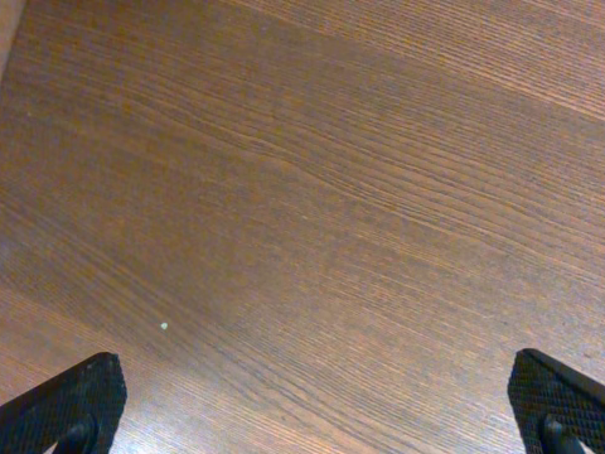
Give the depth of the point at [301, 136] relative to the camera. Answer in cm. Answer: 30.2cm
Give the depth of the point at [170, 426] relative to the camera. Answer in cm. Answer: 32.3cm
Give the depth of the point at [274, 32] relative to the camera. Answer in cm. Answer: 30.7cm
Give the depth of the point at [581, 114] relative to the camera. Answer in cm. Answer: 26.1cm
